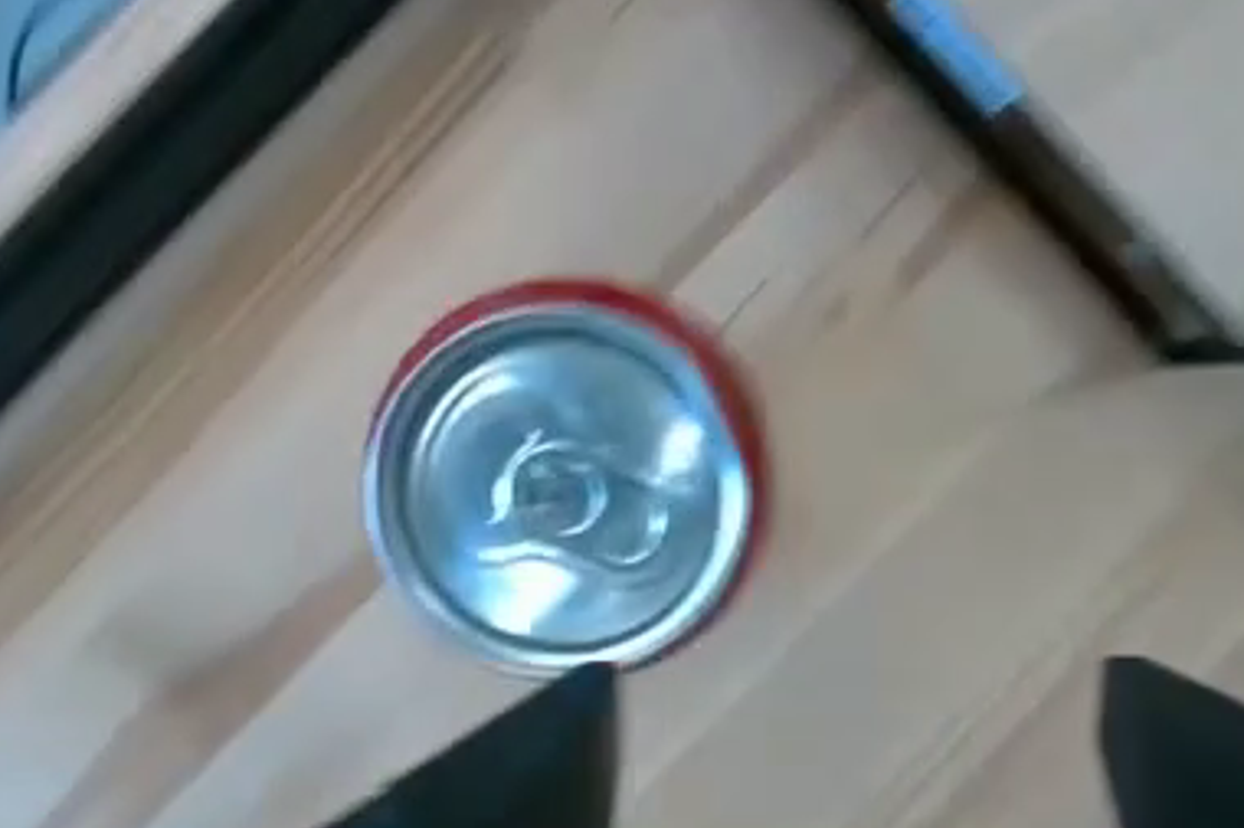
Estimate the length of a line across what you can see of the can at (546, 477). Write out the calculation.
Actual span ≈ 5.7 cm
Edge pixels: (365, 477), (761, 477)
Span in pixels = 761 − 365 = 396 px
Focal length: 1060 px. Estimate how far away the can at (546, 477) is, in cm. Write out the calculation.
Depth = focal length × actual span ÷ span in pixels = 1060 × 5.7 ÷ 396 = 15.3 cm
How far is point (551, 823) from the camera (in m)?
0.081
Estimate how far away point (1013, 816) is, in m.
0.295
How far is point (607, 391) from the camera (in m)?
0.152
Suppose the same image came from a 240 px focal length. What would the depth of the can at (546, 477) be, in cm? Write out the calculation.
Depth = focal length × actual span ÷ span in pixels = 240 × 5.7 ÷ 396 = 3.5 cm
